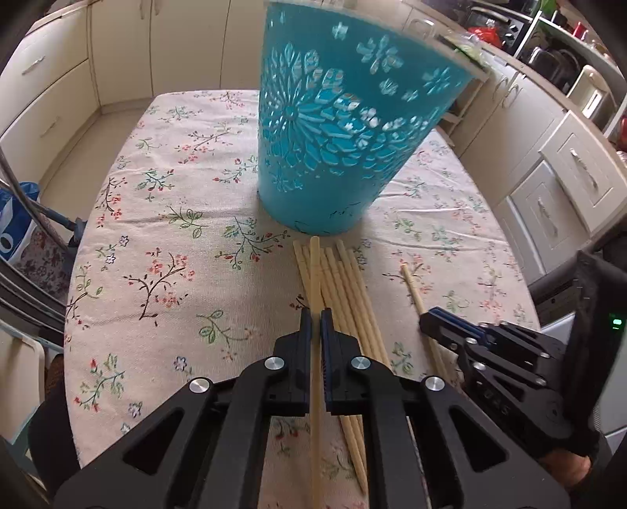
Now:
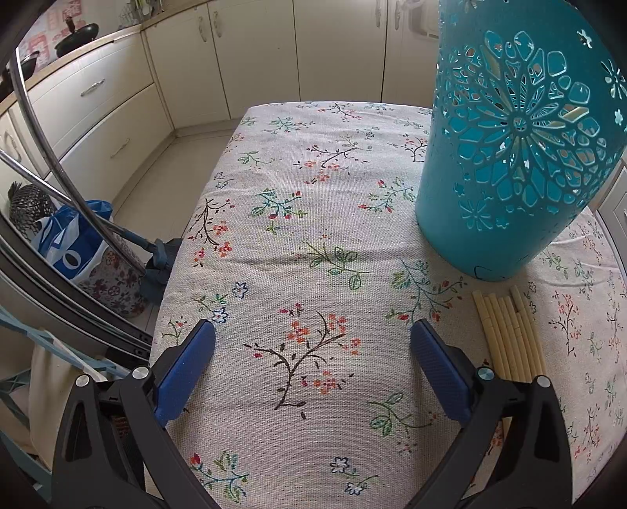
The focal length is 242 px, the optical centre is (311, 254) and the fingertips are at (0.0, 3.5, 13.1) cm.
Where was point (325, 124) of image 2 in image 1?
[211, 112]
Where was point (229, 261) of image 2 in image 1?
[119, 222]
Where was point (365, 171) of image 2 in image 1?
[226, 152]
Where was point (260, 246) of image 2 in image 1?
[139, 211]
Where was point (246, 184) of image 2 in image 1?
[138, 165]
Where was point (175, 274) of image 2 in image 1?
[85, 234]
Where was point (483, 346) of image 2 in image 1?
[297, 284]
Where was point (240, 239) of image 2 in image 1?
[128, 206]
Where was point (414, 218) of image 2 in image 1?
[255, 187]
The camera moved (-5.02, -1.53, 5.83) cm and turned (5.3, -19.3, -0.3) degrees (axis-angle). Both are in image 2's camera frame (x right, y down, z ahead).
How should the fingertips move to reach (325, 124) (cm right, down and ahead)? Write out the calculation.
Same point in image 1: (211, 112)
Lens distortion: too large to triangulate
Depth ≈ 23.4 cm
Right of the camera ≈ 1.5 cm
Down from the camera ≈ -14.1 cm
Offset = (right, down, depth) − fingertips = (1.5, -14.1, 23.4) − (0.0, 3.5, 13.1) = (1.5, -17.6, 10.3) cm
Between the fingers? no
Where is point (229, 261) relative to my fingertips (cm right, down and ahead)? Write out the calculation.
Same point in image 1: (119, 222)
Lens distortion: too large to triangulate
Depth ≈ 13.9 cm
Right of the camera ≈ -5.0 cm
Down from the camera ≈ 0.4 cm
Offset = (right, down, depth) − fingertips = (-5.0, 0.4, 13.9) − (0.0, 3.5, 13.1) = (-5.0, -3.1, 0.8) cm
Between the fingers? no
